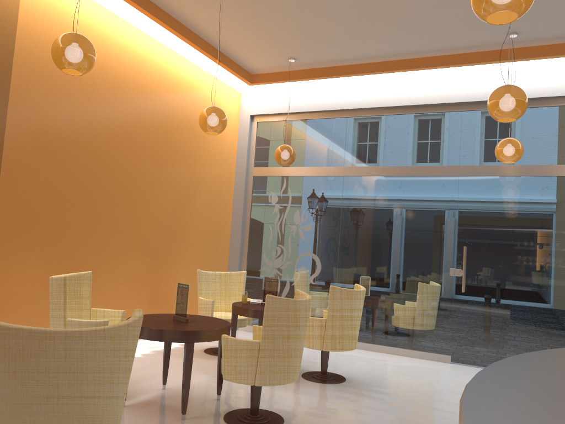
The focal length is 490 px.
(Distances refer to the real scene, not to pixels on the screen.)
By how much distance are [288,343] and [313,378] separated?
177cm

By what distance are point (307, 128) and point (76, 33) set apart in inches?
182

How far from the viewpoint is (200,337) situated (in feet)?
12.5

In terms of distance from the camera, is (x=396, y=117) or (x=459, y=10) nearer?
(x=459, y=10)

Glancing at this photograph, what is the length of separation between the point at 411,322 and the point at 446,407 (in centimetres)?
222

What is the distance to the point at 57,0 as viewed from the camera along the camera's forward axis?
4880mm

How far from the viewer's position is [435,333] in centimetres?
657

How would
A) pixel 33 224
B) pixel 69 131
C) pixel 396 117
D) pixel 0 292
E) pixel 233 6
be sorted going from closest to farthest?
pixel 0 292 → pixel 33 224 → pixel 69 131 → pixel 233 6 → pixel 396 117

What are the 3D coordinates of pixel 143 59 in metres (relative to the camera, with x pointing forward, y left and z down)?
(6.01, 1.71, -1.87)

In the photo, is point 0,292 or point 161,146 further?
point 161,146

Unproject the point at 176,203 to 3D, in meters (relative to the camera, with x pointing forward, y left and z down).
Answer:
(6.69, 1.45, -0.11)

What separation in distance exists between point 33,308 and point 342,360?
11.9 feet

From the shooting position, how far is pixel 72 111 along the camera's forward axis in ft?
16.7

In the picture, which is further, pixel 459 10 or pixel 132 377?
pixel 459 10

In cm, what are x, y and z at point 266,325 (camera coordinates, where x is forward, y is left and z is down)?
(355, 11, 82)

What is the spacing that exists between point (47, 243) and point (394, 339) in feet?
15.0

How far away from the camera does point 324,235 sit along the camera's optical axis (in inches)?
291

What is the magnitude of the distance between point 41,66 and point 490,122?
17.8 ft

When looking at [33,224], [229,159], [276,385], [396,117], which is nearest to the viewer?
[276,385]

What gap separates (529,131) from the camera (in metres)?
6.32

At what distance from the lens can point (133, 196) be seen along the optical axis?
593 centimetres

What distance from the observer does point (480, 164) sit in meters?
6.54

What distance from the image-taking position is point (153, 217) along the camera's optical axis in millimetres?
6268
